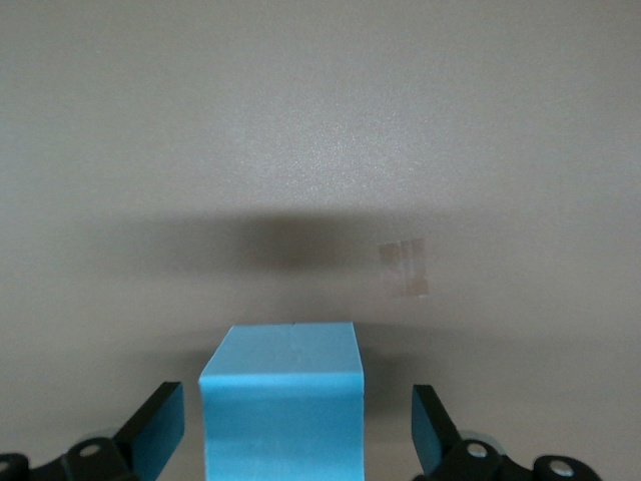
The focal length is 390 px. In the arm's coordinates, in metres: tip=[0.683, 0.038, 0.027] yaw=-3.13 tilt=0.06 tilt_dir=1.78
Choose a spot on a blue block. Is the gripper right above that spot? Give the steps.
Blue block: pixel (281, 386)
Where the gripper would land: (299, 391)
Gap right in the image ~ -0.005 m
Gap up in the image ~ 0.014 m
Image right, in the arm's axes = (cos(yaw), sin(yaw)) = (cos(-3.13), sin(-3.13)) = (-1.000, -0.012)
Image up, in the arm's axes = (-sin(yaw), cos(yaw)) = (0.012, -1.000)
Move = gap right * image right + gap up * image up = -0.005 * (-1.000, -0.012) + 0.014 * (0.012, -1.000) = (0.005, -0.014) m
Target = tip + move = (0.683, 0.038) + (0.005, -0.014) = (0.688, 0.024) m
Distance to move = sqrt(0.005**2 + (-0.014)**2) = 0.015 m
Lined up (within 0.02 m)? 0.015 < 0.02, so yes
